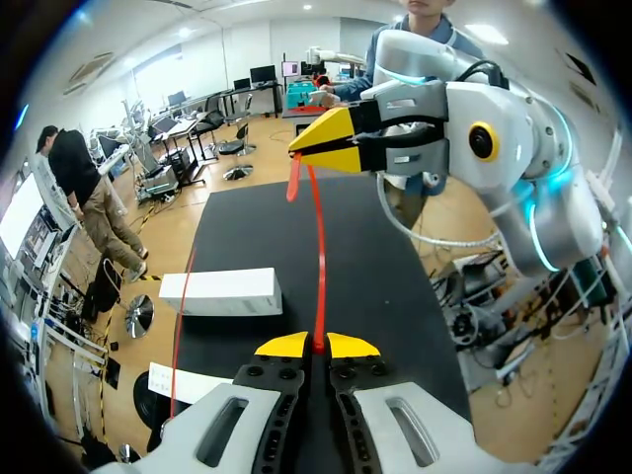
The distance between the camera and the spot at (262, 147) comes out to 2.83 metres.
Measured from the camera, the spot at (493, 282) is 0.96 metres away.
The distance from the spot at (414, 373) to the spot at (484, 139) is 0.46 metres.
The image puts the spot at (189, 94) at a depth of 3.36 metres.
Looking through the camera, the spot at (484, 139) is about 0.09 metres away.
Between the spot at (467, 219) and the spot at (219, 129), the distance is 4.60 metres.
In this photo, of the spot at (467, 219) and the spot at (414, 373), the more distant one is the spot at (467, 219).
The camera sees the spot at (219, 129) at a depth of 3.54 metres.
